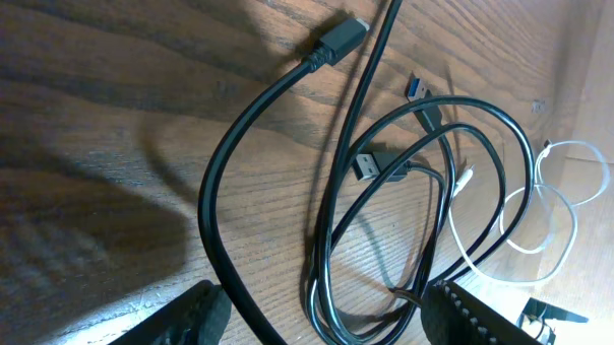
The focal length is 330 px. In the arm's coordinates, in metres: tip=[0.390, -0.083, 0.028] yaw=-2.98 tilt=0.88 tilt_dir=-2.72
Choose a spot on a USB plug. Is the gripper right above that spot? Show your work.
USB plug: pixel (371, 165)
Going straight down, the gripper lands at: (244, 257)
Offset right in the picture ≈ 0.072 m
Offset up in the picture ≈ 0.024 m
Picture right, in the arm's axes = (cos(yaw), sin(yaw)) = (cos(-2.98), sin(-2.98)) = (-0.987, -0.161)
Picture up, in the arm's axes = (-sin(yaw), cos(yaw)) = (0.161, -0.987)
Move = offset right · picture right + offset up · picture up = 0.072 · (-0.987, -0.161) + 0.024 · (0.161, -0.987) = (-0.067, -0.035) m
Goal = tip + move = (0.390, -0.083) + (-0.067, -0.035) = (0.323, -0.118) m
Distance to move = √((-0.067)² + (-0.035)²) = 0.076 m
Lined up (within 0.02 m)? 0.076 ≥ 0.02, so no
